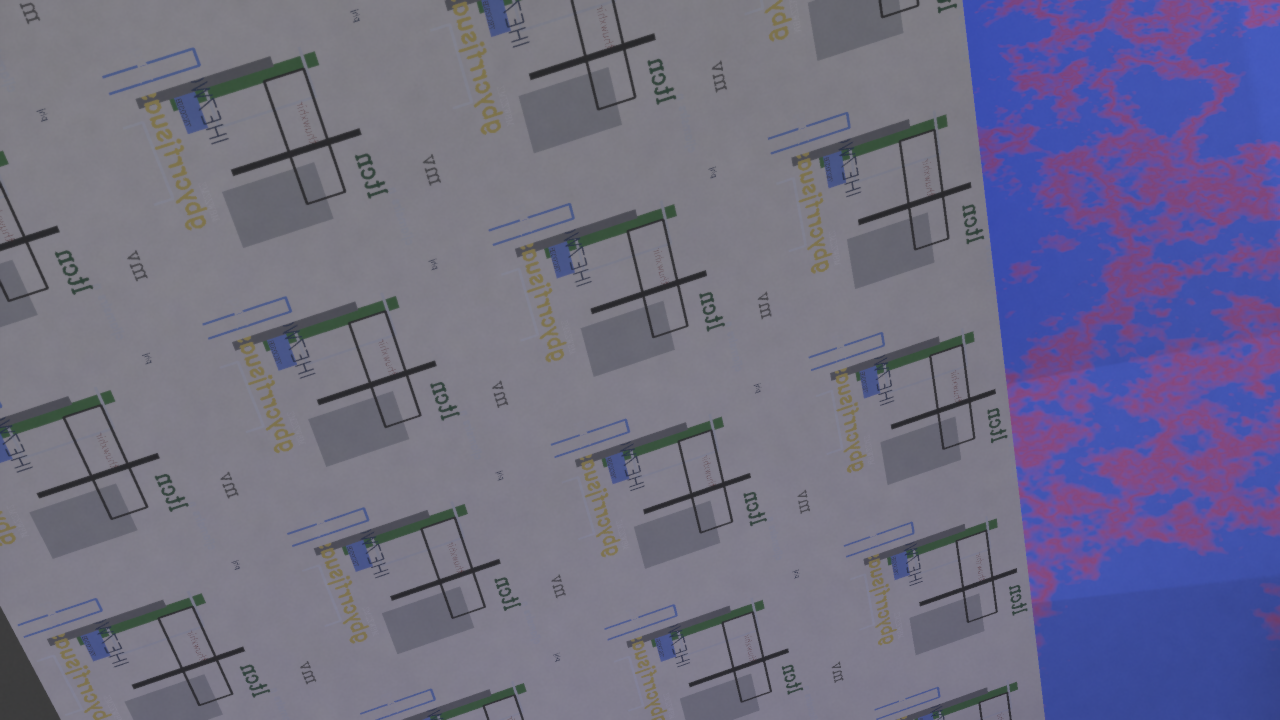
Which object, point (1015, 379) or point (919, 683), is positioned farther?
point (1015, 379)

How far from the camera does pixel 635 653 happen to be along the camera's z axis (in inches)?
19.53

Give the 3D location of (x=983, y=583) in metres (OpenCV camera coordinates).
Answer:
(0.075, 0.049, 0.513)

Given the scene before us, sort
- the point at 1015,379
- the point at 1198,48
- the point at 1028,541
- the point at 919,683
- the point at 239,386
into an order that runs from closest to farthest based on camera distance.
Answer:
the point at 239,386 → the point at 919,683 → the point at 1028,541 → the point at 1015,379 → the point at 1198,48

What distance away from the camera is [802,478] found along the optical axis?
18.86 inches

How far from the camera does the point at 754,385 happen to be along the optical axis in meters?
0.460

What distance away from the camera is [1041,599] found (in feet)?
1.954

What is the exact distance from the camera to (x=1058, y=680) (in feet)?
1.886

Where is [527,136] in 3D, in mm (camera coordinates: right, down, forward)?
(-20, -39, 411)

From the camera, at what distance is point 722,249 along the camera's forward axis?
43.8cm

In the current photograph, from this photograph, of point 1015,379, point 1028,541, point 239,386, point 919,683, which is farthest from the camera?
point 1015,379

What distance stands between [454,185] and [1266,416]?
0.299 metres

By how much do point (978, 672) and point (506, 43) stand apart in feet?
0.679

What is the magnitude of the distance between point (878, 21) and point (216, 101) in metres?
0.117

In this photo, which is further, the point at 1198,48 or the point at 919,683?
the point at 1198,48

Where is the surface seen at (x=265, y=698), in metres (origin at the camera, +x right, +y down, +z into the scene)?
(-0.076, 0.068, 0.474)

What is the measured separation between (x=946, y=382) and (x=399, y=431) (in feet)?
0.368

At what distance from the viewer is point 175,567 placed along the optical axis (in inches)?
17.60

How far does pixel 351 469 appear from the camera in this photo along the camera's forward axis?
445 mm

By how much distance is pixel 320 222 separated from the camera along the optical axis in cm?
41.0

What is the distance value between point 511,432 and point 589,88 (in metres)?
0.076

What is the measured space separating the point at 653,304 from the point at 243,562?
0.306 ft

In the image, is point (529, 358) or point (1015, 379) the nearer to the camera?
point (529, 358)
